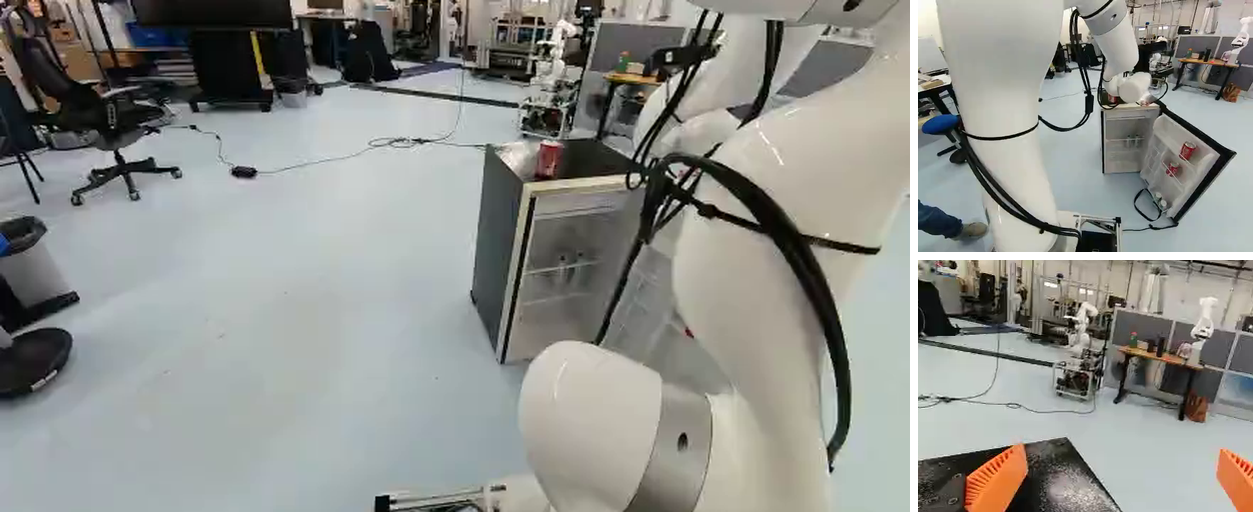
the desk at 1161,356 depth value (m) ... 3.10
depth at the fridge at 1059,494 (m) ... 0.51
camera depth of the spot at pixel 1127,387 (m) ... 3.74
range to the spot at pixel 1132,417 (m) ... 2.88
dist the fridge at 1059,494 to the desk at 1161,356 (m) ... 2.87
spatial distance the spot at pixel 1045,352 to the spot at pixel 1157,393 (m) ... 2.71
